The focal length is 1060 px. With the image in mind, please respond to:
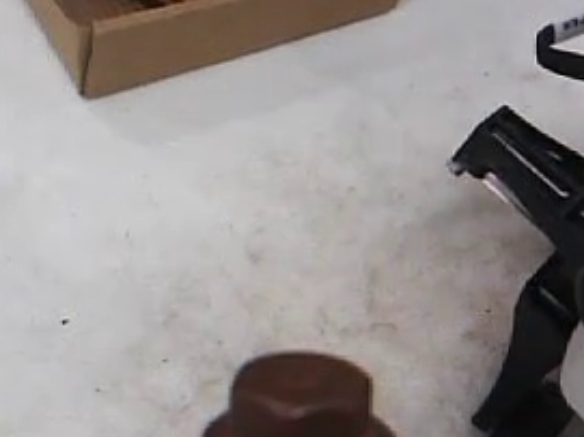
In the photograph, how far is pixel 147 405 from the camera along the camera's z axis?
1.132ft

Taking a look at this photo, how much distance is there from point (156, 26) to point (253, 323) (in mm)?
115

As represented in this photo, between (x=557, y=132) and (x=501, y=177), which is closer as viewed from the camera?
(x=501, y=177)

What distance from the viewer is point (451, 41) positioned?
47.3cm

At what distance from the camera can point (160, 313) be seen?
365 mm

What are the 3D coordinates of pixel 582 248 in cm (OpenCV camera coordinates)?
(8.2, 0.9, 30.3)

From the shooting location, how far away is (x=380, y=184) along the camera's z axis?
42.0 cm

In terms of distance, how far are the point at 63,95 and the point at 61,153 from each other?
0.090 feet

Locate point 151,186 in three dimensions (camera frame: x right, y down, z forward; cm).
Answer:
(-5.2, -1.2, 39.4)

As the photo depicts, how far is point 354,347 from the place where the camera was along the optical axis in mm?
376

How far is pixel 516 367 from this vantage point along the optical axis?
339 mm

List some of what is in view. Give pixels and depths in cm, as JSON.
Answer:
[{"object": "bolt", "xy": [302, 423], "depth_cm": 10.2}]

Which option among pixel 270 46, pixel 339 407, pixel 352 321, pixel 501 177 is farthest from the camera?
pixel 270 46

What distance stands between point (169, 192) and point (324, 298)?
70mm

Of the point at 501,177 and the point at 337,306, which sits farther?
the point at 337,306

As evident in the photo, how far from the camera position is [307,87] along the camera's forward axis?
1.439 feet

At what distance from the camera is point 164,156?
403 millimetres

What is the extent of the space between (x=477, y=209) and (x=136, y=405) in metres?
0.161
